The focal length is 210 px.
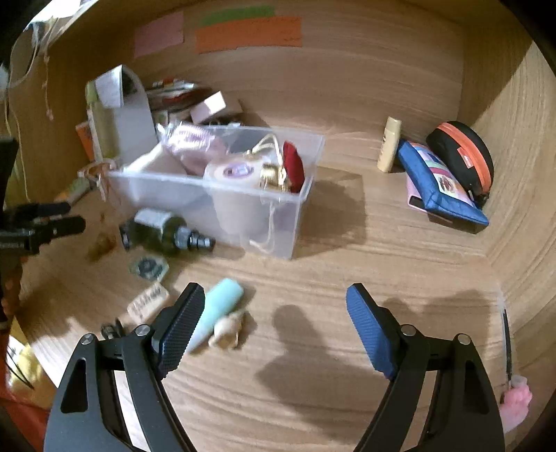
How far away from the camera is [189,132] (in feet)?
0.630

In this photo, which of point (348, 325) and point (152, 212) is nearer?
point (348, 325)

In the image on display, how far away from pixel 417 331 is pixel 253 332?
11.6 cm

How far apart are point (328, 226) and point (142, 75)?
528mm

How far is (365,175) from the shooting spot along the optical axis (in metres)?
0.333

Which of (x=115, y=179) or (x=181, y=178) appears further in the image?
(x=115, y=179)

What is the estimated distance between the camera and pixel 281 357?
0.133 m

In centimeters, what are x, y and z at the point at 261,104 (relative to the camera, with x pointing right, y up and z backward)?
(-2.5, 24.4, -36.2)

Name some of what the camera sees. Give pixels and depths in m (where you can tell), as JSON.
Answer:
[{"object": "tabletop", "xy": [347, 243], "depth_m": 0.217}, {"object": "small shell", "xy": [227, 328], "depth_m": 0.140}, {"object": "clear plastic bin", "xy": [299, 208]}]

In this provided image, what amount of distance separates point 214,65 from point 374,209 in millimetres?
393

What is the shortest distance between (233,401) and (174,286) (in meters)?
0.112

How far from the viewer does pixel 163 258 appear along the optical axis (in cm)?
19.8

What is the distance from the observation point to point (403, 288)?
17.1cm

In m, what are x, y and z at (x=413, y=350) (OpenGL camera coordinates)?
(0.049, -0.042, -0.055)

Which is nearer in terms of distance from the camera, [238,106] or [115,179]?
[115,179]

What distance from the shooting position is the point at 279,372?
0.407 feet

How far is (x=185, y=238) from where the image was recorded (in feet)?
0.591

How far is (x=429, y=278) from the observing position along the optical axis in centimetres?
17.7
